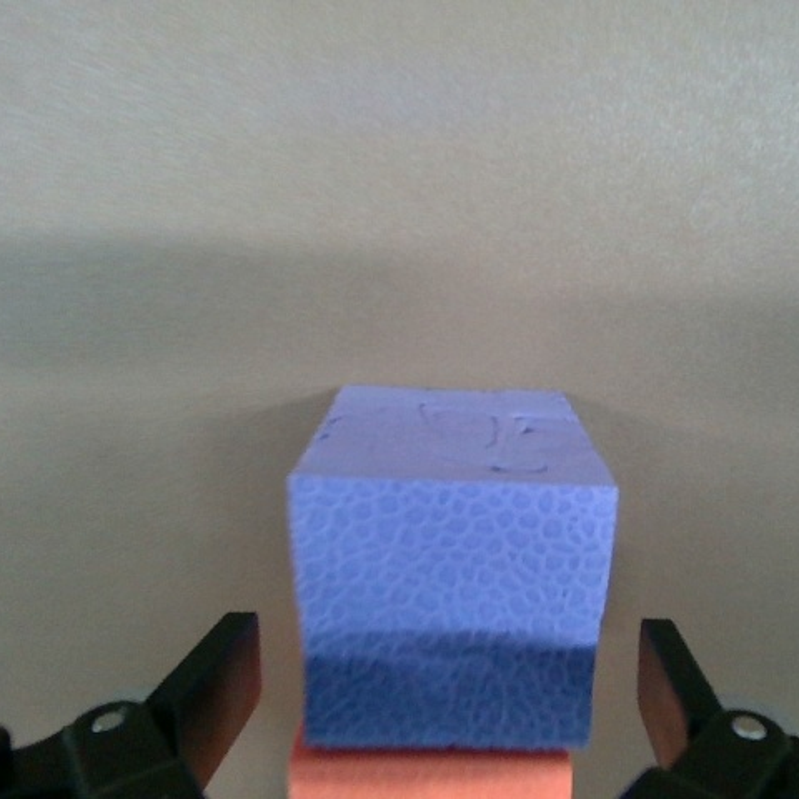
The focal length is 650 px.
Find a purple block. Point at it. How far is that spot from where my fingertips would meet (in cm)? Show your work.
Where the fingertips would meet: pixel (450, 650), depth ≈ 16.4 cm
Purple block: pixel (455, 511), depth ≈ 11.6 cm
Forward = object depth − fingertip depth = 11.6 − 16.4 = -4.8 cm
Right of the fingertips ≈ 0.4 cm
Down from the fingertips ≈ -4.3 cm
Straight-line distance = √(forward² + right² + down²) = √((-4.8)² + 0.4² + (-4.3)²) = 6.5 cm
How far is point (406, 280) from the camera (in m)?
0.162
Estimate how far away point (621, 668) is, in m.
0.199
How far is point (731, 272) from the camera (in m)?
0.164
